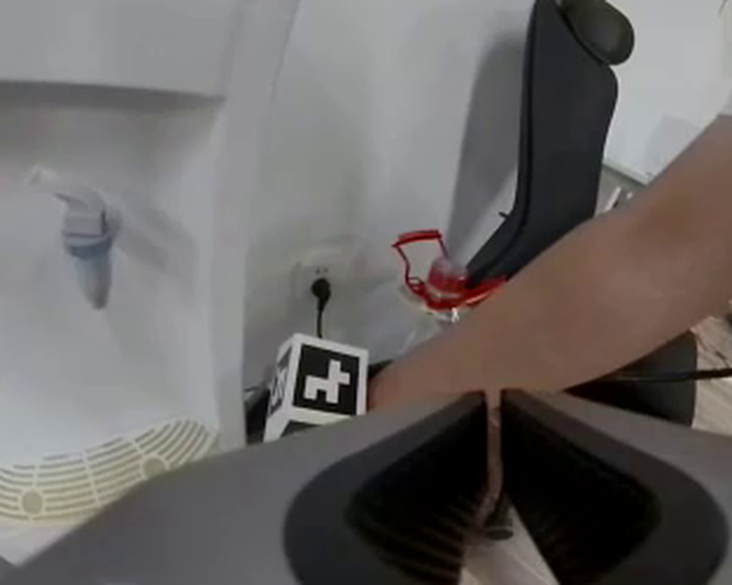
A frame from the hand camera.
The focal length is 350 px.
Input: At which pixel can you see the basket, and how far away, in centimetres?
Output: not in this picture
